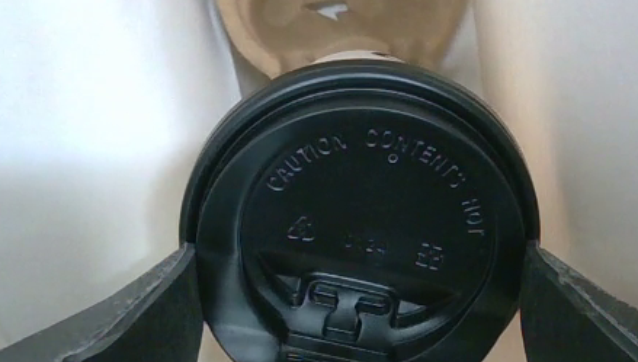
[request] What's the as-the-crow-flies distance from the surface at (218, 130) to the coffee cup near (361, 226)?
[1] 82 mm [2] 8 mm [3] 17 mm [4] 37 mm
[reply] [4]
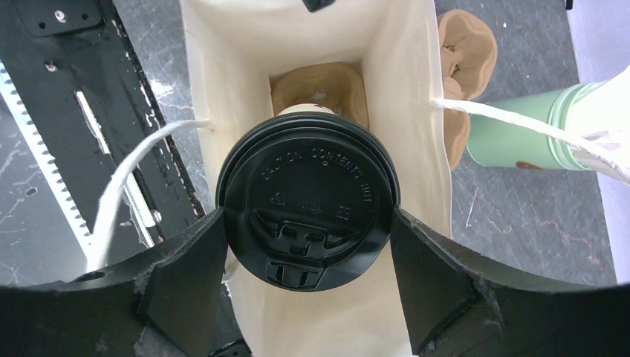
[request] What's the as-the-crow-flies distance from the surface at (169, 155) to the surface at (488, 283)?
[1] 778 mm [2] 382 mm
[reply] [2]
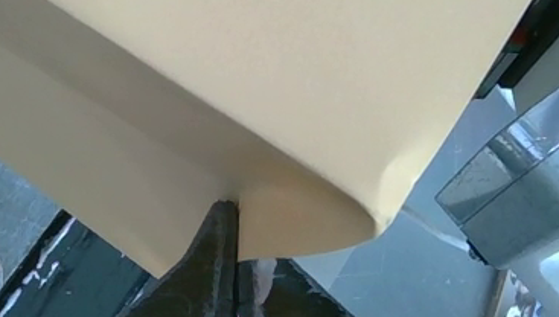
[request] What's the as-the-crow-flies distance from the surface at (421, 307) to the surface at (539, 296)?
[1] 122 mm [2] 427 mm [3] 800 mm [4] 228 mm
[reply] [2]
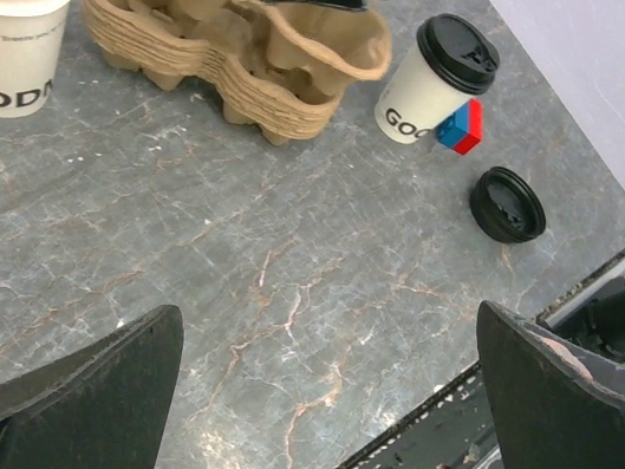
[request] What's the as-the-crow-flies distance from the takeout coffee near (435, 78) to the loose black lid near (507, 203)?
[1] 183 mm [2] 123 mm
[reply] [1]
